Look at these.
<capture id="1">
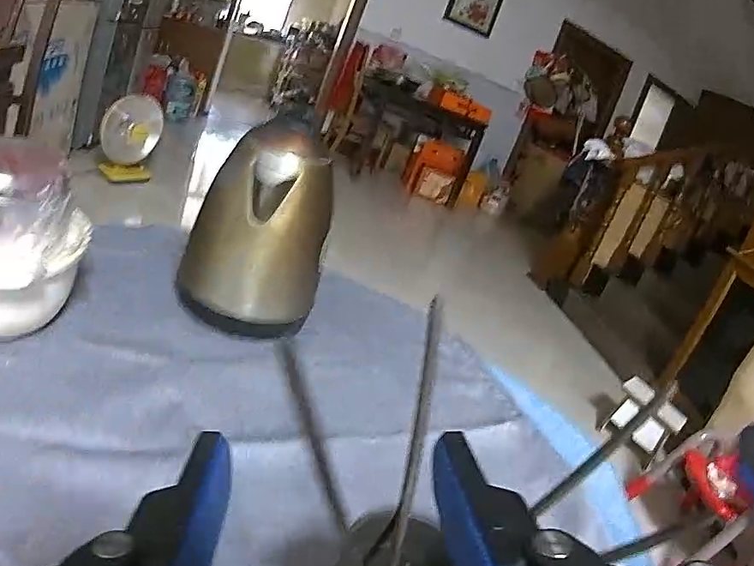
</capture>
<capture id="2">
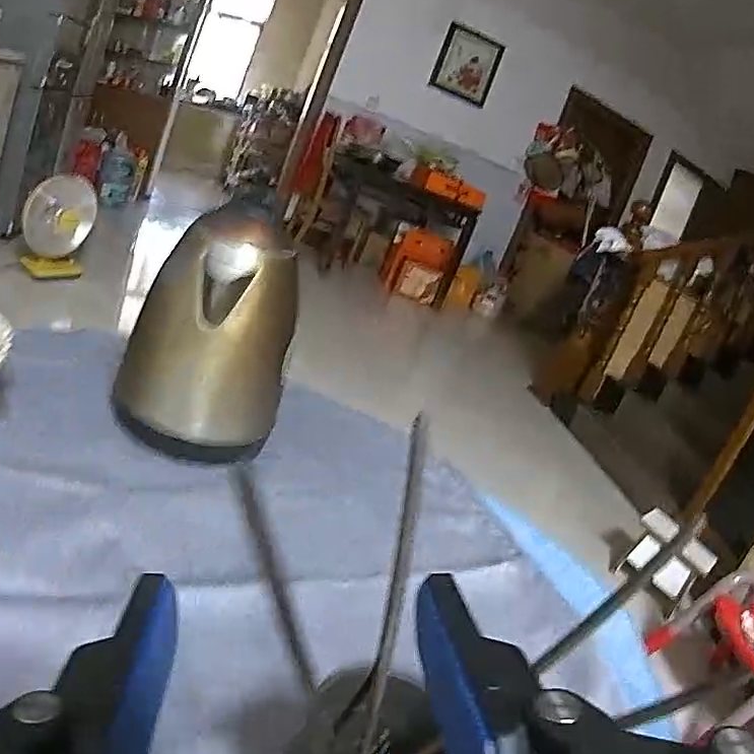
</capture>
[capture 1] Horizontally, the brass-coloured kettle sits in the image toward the left.
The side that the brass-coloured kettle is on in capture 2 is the left.
